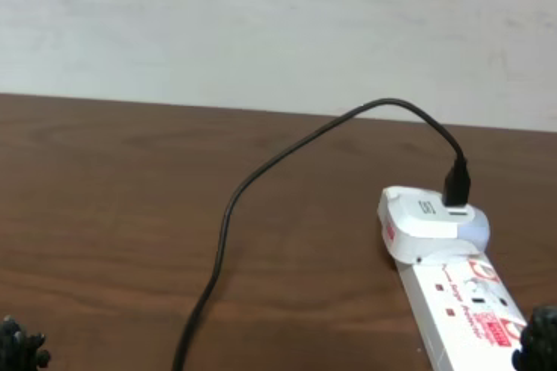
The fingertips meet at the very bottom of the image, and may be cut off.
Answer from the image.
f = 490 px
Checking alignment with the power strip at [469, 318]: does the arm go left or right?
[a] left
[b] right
[b] right
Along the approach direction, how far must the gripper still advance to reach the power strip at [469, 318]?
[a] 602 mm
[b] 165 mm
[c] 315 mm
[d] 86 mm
[b] 165 mm
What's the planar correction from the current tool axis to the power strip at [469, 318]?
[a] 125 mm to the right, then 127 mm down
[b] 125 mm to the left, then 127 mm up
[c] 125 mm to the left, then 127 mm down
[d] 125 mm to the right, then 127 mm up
[a] 125 mm to the right, then 127 mm down
